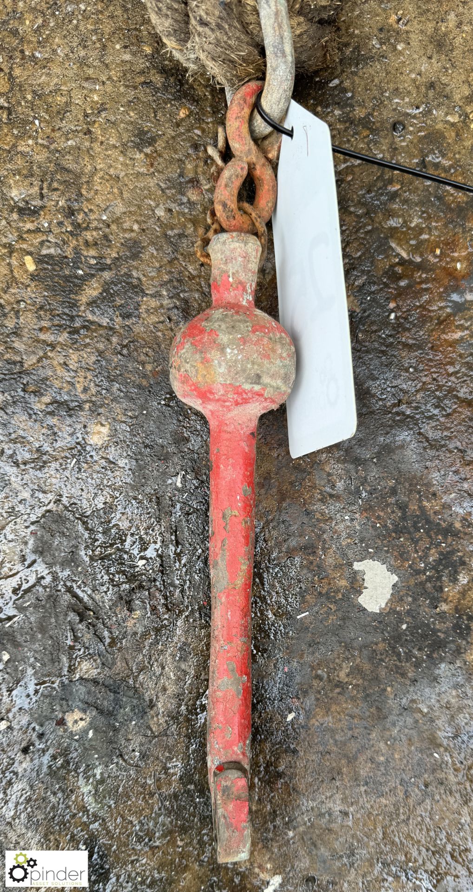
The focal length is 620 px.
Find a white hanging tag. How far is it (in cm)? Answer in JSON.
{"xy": [312, 286], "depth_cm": 24.8}
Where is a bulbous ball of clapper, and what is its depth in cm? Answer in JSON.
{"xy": [232, 342], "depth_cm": 23.6}
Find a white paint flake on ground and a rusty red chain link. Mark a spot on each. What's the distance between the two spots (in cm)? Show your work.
White paint flake on ground: at (375, 584), depth: about 28.7 cm
Rusty red chain link: at (238, 174), depth: about 25.6 cm
Offset across the image: about 18.6 cm
Depth offset = 28.7 - 25.6 = 3.1 cm
Total distance = sqrt(offset across the image^2 + depth offset^2) = sqrt(18.6^2 + 3.1^2) = 18.9 cm
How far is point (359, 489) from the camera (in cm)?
29.2
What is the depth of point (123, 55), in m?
0.300
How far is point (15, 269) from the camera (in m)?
0.298
